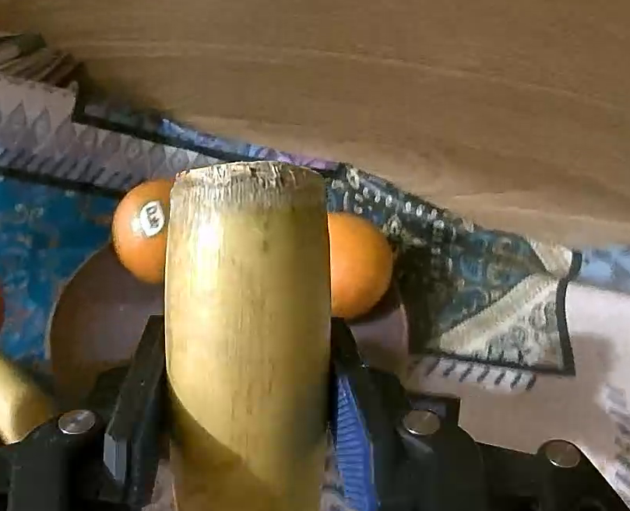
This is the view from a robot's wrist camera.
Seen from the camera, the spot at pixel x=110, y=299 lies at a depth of 10.5 in.
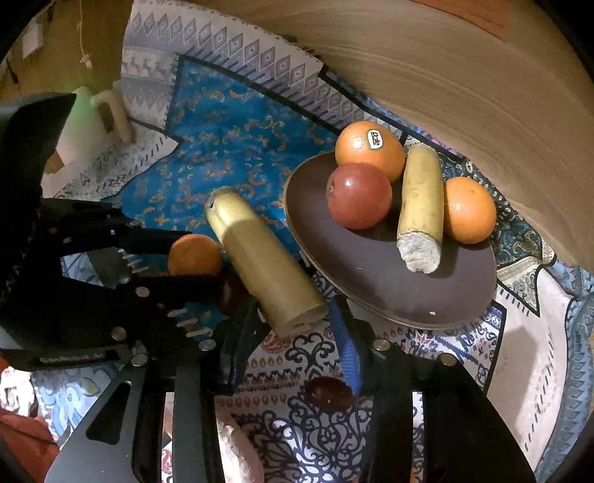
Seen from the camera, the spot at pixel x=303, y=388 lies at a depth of 4.4 in.
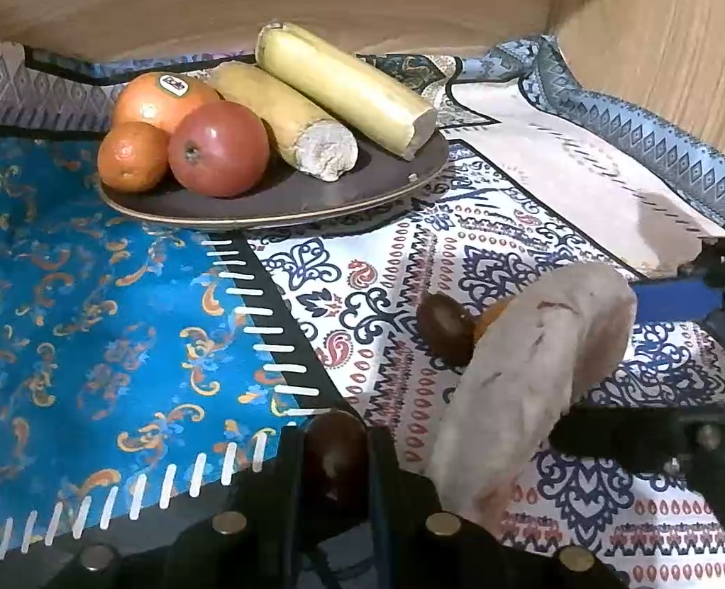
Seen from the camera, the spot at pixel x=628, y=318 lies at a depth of 4.2 in.
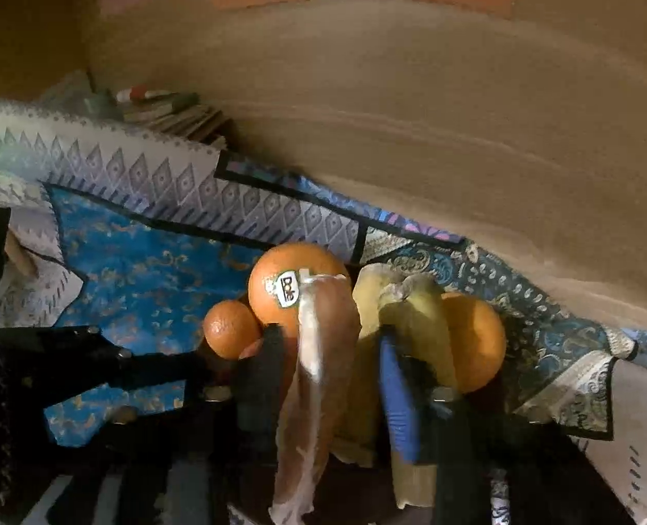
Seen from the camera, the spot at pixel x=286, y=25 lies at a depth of 6.5 in.
